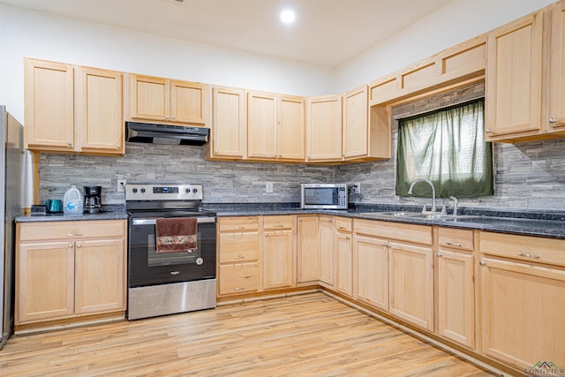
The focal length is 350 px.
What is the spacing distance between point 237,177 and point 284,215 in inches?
31.9

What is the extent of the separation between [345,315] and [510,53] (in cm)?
241

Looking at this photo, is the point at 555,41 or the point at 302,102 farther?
the point at 302,102

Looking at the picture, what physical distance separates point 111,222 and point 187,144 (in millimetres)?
1177

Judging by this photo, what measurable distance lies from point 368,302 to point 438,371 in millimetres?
955

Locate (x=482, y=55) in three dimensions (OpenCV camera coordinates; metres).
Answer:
(1.43, -0.95, 2.50)

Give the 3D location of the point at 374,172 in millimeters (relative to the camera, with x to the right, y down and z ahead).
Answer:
(1060, -183, 4008)

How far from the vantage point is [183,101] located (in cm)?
355

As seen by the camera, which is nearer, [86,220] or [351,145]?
[86,220]

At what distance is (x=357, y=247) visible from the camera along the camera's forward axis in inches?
128

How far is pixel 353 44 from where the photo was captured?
3.94 meters

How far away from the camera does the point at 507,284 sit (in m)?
2.04

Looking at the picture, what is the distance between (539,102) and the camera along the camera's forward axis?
2141mm

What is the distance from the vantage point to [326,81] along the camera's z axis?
4648 millimetres

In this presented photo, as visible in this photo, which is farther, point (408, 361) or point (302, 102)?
point (302, 102)

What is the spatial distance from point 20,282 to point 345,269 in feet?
9.01

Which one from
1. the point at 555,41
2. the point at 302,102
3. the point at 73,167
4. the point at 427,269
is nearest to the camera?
the point at 555,41

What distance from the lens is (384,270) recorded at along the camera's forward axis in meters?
2.93

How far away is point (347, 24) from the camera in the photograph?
11.3ft

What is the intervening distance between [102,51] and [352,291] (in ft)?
11.1

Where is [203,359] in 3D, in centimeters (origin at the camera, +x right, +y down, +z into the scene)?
(-53, 114, 233)

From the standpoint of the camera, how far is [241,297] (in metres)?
3.56

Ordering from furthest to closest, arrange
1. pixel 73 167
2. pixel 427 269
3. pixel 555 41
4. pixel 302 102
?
1. pixel 302 102
2. pixel 73 167
3. pixel 427 269
4. pixel 555 41
